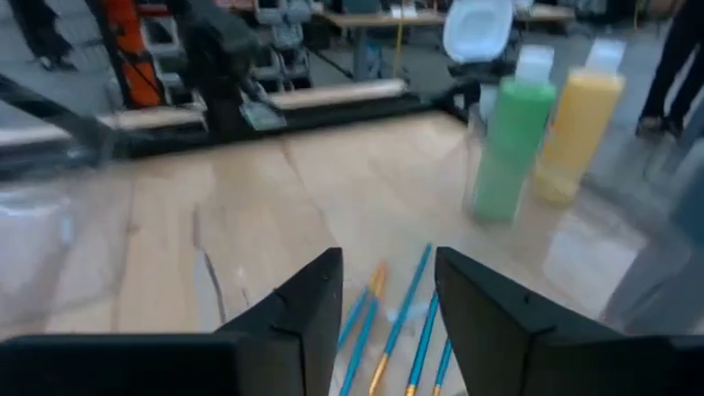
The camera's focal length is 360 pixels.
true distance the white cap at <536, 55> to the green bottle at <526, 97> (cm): 3.5
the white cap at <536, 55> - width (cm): 2.8
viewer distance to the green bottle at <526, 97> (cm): 30.1
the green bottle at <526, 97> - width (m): 0.048
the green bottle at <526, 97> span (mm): 171
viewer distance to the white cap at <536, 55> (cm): 29.6
